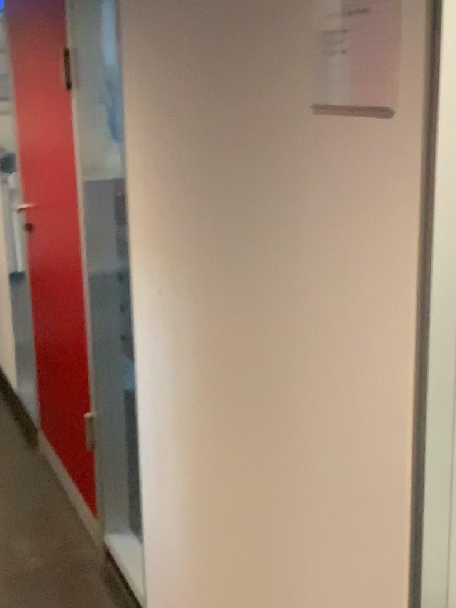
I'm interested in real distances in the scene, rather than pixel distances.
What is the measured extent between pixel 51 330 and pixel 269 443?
1739 mm

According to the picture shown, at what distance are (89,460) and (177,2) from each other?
1734 mm

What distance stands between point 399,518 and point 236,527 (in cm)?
61

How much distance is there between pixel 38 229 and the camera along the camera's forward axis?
3094mm

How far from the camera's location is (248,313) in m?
1.58

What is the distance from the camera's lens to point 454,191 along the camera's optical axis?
108cm

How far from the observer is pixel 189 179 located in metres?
1.78

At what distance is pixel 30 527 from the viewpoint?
10.5 ft

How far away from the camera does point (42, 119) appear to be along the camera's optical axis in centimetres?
289

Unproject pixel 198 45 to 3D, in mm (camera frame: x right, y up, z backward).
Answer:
(-54, 476, -1654)

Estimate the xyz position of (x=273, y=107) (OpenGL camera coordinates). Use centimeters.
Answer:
(7, 30, -139)

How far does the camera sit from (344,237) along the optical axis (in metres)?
1.24

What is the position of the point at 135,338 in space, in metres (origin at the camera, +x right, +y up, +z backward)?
(-0.23, -0.08, -2.23)

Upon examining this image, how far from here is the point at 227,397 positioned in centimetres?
172

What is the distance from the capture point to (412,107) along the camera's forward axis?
109 centimetres
